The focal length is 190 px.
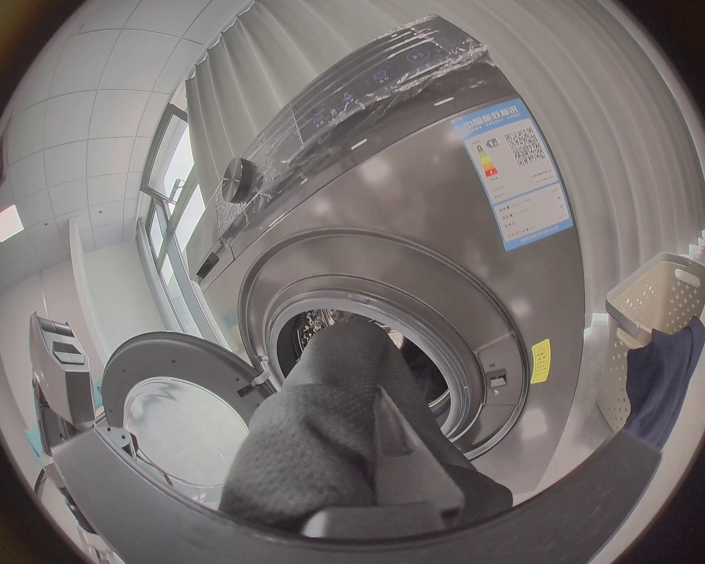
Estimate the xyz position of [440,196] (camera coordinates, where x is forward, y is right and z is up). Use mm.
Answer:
(133, 68, 66)

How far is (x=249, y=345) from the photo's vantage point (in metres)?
0.345

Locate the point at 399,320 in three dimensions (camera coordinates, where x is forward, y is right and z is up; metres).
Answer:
(0.186, 0.048, -0.040)

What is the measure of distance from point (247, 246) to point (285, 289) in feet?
0.263

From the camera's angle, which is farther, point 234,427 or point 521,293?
point 234,427

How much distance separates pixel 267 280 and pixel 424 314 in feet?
0.686

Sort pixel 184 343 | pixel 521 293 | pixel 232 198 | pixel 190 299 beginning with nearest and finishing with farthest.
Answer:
pixel 521 293, pixel 232 198, pixel 184 343, pixel 190 299

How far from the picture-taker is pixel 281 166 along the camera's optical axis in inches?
6.72

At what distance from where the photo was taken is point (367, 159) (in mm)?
145

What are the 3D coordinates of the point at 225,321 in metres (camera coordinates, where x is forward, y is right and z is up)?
(0.349, -0.265, -0.084)

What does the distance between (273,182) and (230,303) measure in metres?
0.241

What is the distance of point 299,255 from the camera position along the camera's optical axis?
21.5 centimetres

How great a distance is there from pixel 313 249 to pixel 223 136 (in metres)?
1.293

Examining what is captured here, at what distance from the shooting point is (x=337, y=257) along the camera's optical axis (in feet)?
0.645

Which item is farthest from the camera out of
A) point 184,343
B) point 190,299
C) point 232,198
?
point 190,299

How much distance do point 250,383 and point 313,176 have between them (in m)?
0.367

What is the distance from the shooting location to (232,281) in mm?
286

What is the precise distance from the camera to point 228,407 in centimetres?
28.6

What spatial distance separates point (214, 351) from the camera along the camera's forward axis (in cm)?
29.8

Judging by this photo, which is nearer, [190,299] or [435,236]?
[435,236]

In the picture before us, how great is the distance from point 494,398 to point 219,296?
1.532ft

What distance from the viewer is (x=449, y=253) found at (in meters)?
0.145

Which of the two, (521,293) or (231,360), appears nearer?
(521,293)
